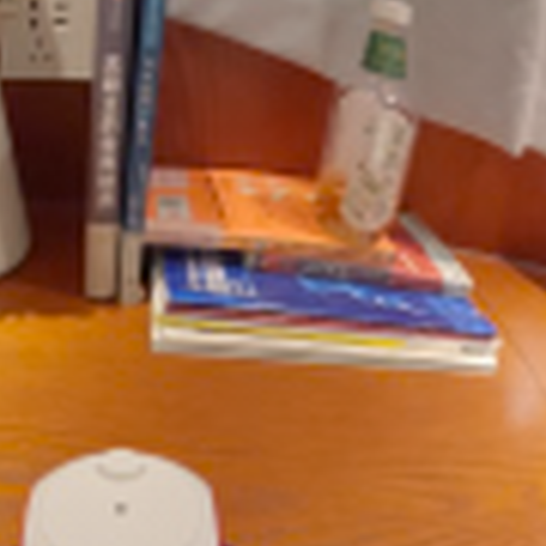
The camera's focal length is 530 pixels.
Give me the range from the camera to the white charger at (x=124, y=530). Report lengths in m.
~0.110 metres
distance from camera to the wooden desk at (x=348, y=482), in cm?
~29.5 centimetres
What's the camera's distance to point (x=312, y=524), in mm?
~264 millimetres
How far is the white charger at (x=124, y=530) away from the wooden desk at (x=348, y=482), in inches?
~8.3 inches
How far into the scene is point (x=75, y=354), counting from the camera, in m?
~0.332 metres
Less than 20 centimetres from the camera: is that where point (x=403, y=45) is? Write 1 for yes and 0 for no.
0
